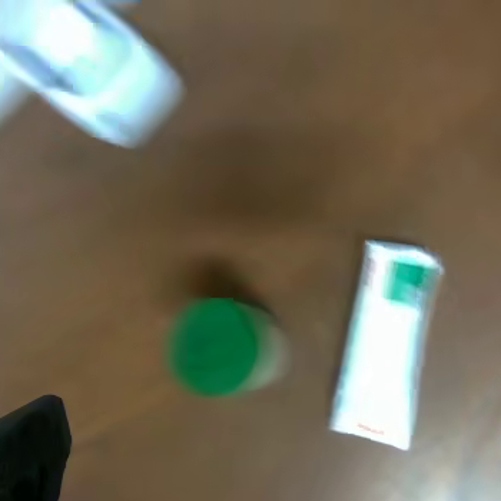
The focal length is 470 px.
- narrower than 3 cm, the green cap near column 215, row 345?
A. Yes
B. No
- B
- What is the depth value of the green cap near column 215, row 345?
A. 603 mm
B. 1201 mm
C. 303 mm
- C
